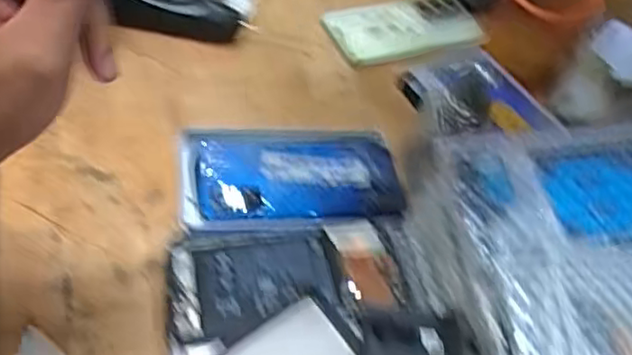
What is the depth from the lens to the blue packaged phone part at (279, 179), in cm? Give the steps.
Edges: (180, 179), (399, 179)
Actual span across the line of sight ≈ 17.9 cm
Span in the image = 399 − 180 = 219 px
Focal length ≈ 650 px
Distance = focal length × actual span / span in the image = 650 × 17.9 / 219 = 53.1 cm
